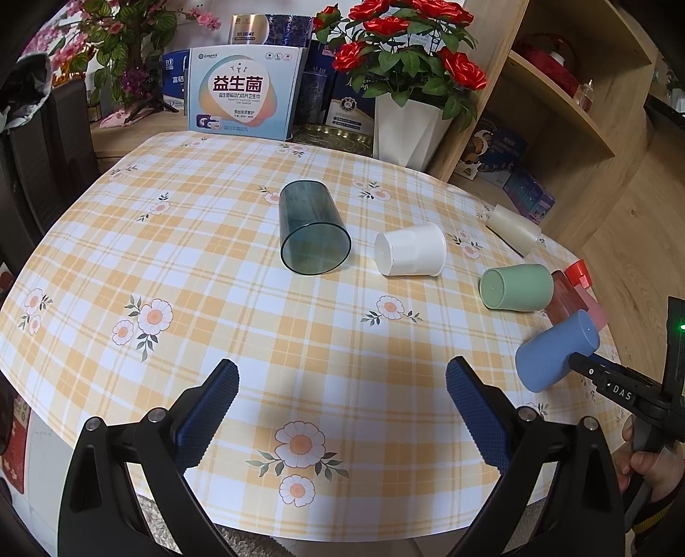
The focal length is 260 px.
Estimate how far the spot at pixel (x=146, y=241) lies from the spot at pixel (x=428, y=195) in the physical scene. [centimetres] Approx. 46.6 cm.
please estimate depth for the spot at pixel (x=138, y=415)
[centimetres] Approx. 14.4 cm.
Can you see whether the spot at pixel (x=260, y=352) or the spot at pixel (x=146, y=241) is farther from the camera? The spot at pixel (x=146, y=241).
